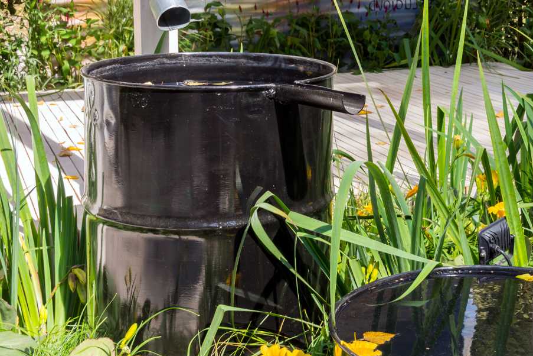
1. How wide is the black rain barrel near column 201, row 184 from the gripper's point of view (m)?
0.5
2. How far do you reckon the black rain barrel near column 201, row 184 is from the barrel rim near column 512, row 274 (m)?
0.6
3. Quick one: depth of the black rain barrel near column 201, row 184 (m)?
2.4
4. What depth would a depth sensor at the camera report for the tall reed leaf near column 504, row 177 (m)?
2.4
